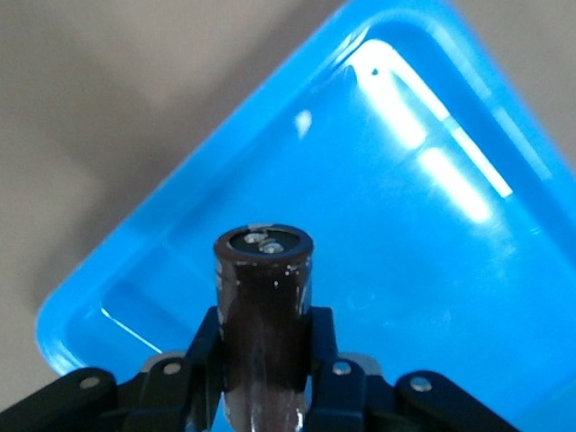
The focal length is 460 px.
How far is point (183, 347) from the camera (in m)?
0.268
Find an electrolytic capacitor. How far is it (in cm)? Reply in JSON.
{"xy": [263, 258], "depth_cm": 13.0}
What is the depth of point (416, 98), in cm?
22.6
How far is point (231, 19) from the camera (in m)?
0.212
